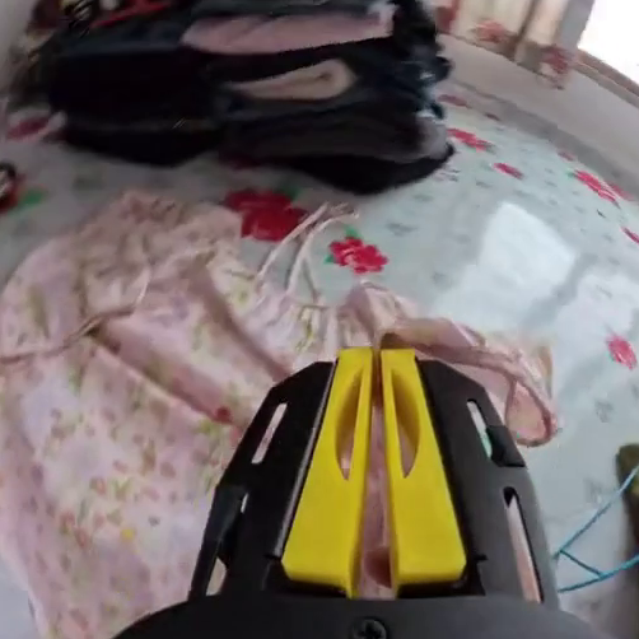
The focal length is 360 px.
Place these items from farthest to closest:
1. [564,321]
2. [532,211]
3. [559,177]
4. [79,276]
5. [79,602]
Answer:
1. [559,177]
2. [532,211]
3. [564,321]
4. [79,276]
5. [79,602]

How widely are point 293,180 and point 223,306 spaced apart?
1.050ft

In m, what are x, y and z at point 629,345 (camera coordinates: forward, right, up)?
(0.485, 0.550, -0.033)

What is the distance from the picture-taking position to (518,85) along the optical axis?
1.193 metres

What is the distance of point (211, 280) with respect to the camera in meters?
0.397

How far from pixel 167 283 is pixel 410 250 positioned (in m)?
0.341

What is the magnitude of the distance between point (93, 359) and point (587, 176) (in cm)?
151.8

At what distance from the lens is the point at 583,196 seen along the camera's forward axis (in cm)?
88.1

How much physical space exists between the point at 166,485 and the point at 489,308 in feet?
1.476

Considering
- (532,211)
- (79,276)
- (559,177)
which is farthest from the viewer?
(559,177)

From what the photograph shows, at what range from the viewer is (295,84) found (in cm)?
50.3

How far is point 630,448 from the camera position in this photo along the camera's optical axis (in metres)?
0.322

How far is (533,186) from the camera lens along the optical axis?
813 millimetres

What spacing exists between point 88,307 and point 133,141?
0.405 metres

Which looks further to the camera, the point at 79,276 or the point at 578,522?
the point at 79,276

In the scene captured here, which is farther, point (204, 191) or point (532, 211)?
point (532, 211)

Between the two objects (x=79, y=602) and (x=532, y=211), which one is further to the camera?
(x=532, y=211)

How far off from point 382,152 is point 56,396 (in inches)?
20.42

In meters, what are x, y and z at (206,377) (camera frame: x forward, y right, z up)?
(0.326, -0.107, -0.053)

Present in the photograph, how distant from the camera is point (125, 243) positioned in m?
0.417

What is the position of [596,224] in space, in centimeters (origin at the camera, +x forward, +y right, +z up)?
(77.2, 73.9, 27.9)

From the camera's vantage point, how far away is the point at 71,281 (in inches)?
14.64

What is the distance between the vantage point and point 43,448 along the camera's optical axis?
24.9 centimetres
